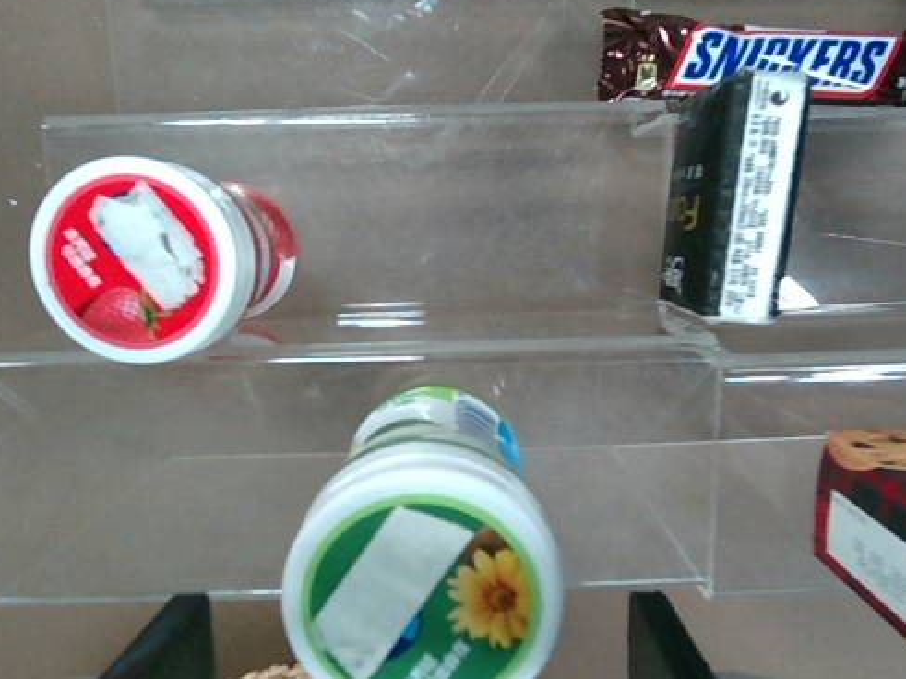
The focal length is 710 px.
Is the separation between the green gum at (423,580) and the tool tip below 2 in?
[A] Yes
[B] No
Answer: A
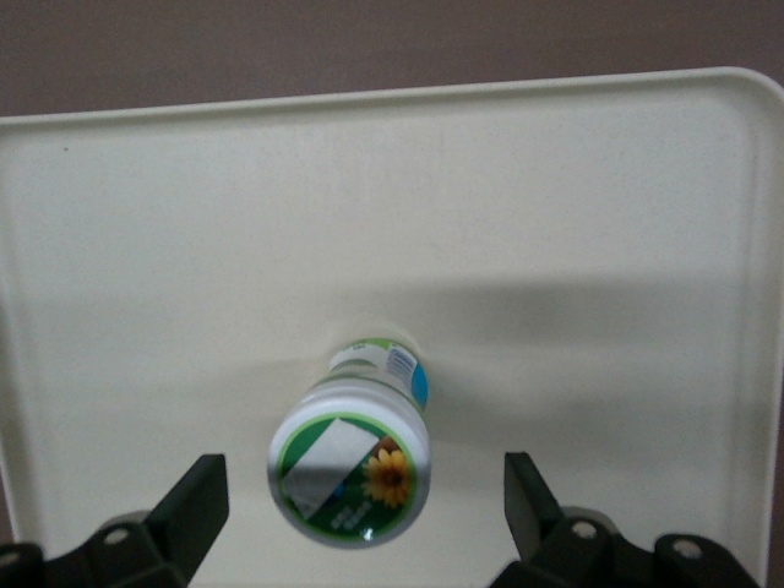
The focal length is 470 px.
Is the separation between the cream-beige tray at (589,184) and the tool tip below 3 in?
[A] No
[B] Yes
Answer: A
